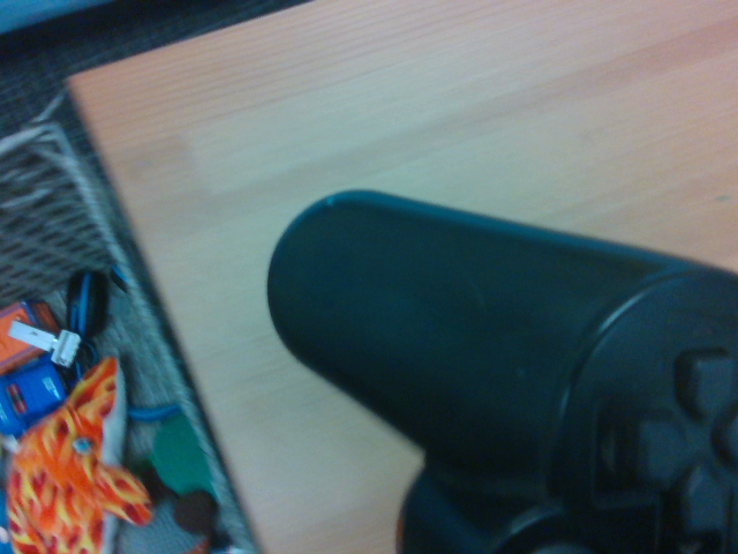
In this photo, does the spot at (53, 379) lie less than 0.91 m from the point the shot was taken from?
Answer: Yes
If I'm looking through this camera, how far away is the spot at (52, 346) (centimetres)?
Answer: 48.4 cm
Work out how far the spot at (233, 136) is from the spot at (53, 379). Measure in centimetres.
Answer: 34.8 cm
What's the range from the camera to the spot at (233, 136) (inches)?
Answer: 8.4 in
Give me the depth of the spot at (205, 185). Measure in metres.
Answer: 0.213 m
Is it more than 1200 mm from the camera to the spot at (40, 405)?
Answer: No
